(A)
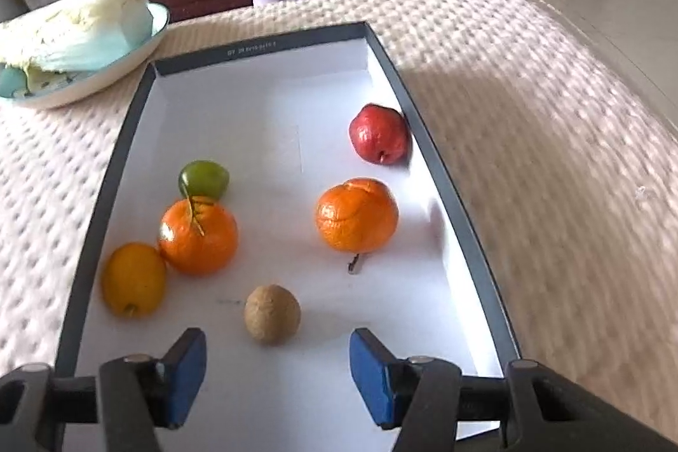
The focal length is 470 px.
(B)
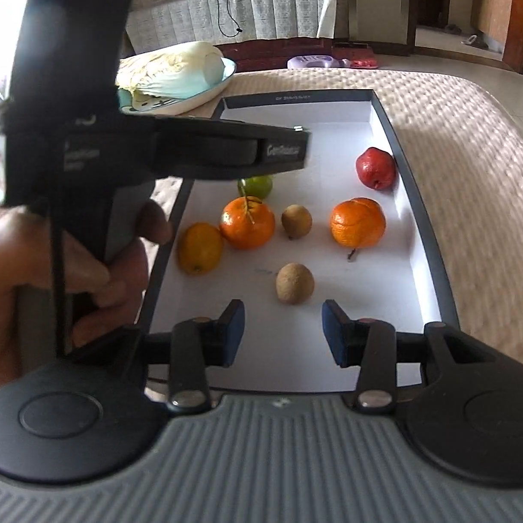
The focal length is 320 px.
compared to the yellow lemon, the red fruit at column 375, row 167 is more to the right in this shot.
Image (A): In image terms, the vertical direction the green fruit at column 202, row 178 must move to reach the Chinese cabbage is up.
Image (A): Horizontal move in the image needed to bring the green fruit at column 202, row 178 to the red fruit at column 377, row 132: right.
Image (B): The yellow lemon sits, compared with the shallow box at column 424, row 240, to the left in the photo.
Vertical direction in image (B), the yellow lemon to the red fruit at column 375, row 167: up.
